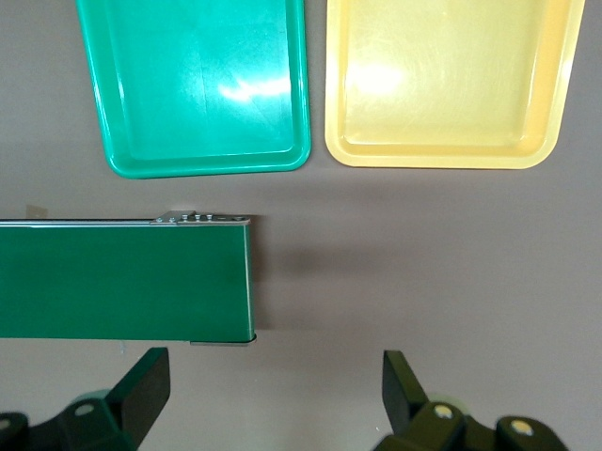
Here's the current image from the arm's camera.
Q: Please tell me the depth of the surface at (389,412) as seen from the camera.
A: 0.136 metres.
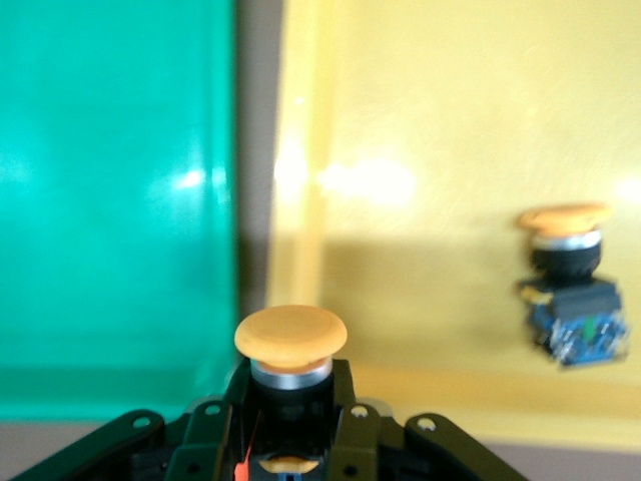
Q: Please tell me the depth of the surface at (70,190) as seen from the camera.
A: 0.216 metres.
